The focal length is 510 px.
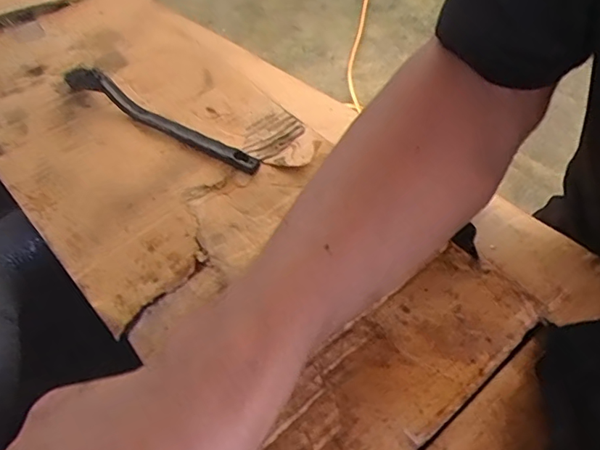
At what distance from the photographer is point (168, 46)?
1.452ft

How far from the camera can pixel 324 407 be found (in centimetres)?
24.8

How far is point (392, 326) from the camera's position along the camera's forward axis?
0.278 metres

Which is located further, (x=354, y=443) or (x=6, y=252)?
(x=6, y=252)

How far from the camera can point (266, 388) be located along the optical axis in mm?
189

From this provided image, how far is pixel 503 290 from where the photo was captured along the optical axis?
11.91 inches

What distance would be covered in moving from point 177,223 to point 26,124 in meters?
0.154

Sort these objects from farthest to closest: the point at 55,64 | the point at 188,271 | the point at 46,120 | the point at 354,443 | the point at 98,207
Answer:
the point at 55,64 → the point at 46,120 → the point at 98,207 → the point at 188,271 → the point at 354,443

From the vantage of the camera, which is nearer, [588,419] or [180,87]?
[588,419]

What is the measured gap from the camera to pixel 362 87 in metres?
1.926

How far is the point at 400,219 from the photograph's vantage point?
0.816 feet

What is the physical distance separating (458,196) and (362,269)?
0.073 metres

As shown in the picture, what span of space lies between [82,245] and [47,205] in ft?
0.139

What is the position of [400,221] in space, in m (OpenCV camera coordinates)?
(0.050, -0.002, 0.249)

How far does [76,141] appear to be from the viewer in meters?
0.365

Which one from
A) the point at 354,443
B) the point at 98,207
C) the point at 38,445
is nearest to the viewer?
the point at 38,445

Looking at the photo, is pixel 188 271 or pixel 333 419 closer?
pixel 333 419

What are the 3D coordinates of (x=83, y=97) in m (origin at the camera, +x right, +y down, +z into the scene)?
(-0.167, -0.098, 0.389)

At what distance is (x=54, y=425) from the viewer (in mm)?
203

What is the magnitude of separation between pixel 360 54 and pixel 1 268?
1.895m

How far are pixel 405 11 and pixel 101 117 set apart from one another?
83.53 inches

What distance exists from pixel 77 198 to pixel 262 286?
180mm

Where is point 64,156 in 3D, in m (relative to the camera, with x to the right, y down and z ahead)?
(-0.166, -0.048, 0.356)
